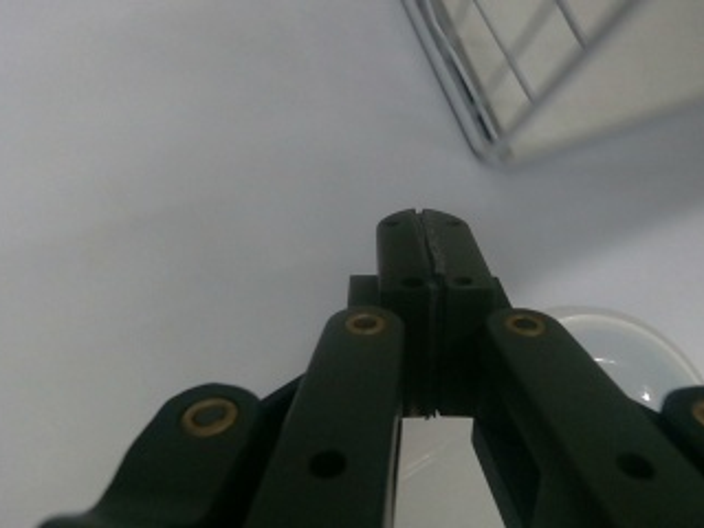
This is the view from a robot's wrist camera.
How far into the scene is point <225, 421>, counting from the camera? Report lengths in cm.
=> Roughly 6.2 centimetres
what is distance of point <293, 201> to the camera
Report lengths in cm.
=> Roughly 15.4 centimetres
What's the length of the vector from point <225, 421> to point <12, 75>? Report lengths in cm.
=> Roughly 15.0 centimetres
Out of point <12, 75> and point <399, 254>, which is closer in?
=> Point <399, 254>
